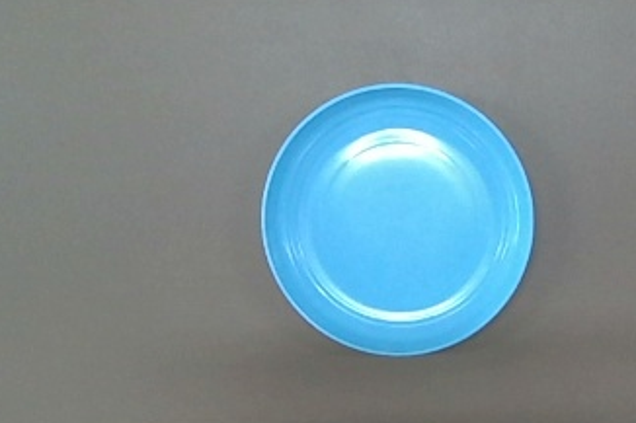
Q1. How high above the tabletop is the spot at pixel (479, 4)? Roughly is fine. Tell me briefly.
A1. Its height is 0.00 metres.

